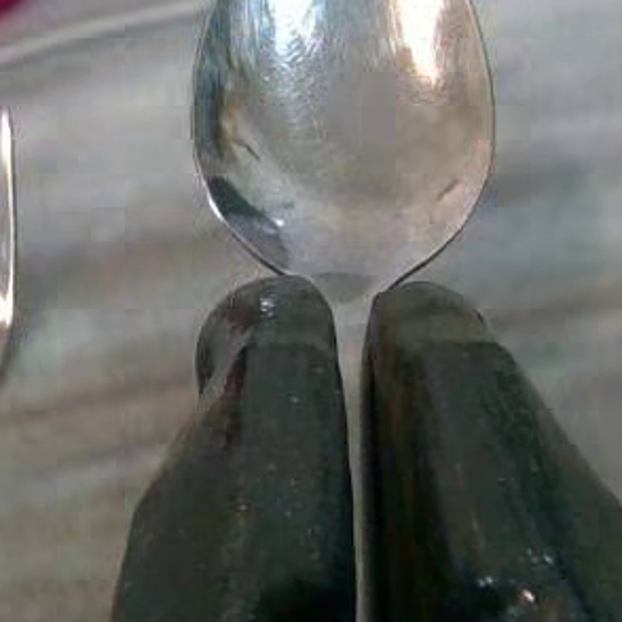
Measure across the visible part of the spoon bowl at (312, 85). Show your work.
Real size ≈ 4.3 cm
Edge pixels: (191, 111), (482, 49)
Size in pixels = √((482 - 191)² + (111 - 49)²) = 298 px
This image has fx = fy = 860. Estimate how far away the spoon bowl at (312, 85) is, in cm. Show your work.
Depth = focal length × real size / size in pixels = 860 × 4.3 / 298 = 12.4 cm
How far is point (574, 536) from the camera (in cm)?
6.0
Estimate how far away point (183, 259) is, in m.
0.163
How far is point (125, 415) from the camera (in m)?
0.137
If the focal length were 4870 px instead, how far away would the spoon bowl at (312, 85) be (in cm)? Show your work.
Depth = focal length × real size / size in pixels = 4870 × 4.3 / 298 = 70.3 cm
